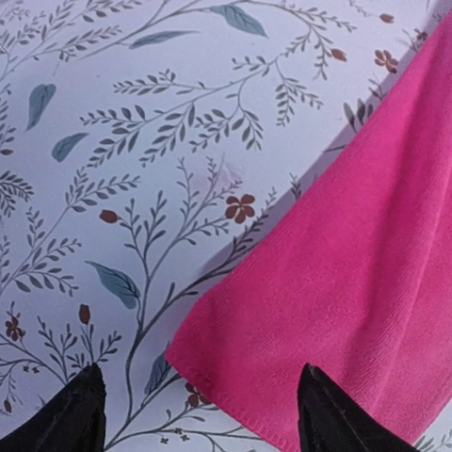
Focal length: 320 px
* **the pink towel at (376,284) lateral side vs the fingertips:** right
* **the pink towel forward distance from tips along the gripper's pointing direction:** 4.2 centimetres
